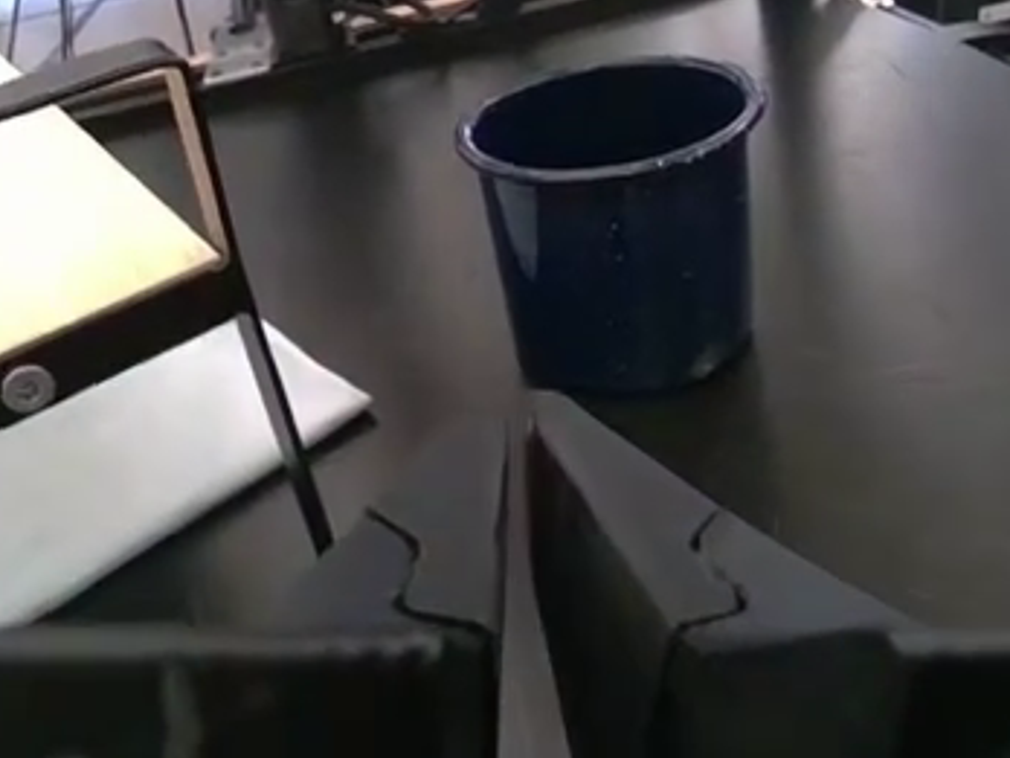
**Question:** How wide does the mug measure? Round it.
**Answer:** around 8 cm

